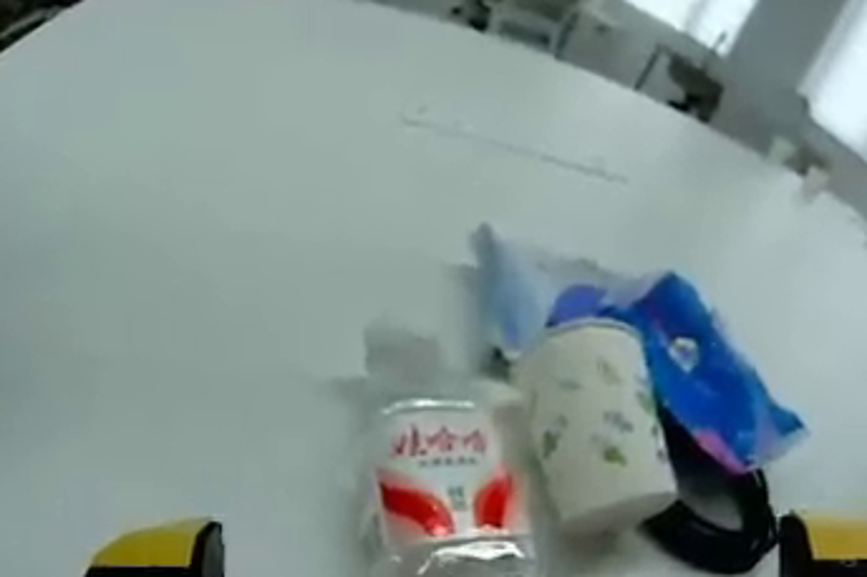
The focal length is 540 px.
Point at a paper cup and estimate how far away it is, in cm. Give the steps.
Position in the image: (588, 384)
Edges: (532, 441), (657, 411)
Apparent size = √((657 − 532)² + (441 − 411)²) = 129 px
Real size ≈ 5.6 cm
Depth = focal length × real size ÷ apparent size = 540 × 5.6 ÷ 129 = 23.4 cm
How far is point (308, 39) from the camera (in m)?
0.61
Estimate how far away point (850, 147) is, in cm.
214.6
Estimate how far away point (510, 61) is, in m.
0.90
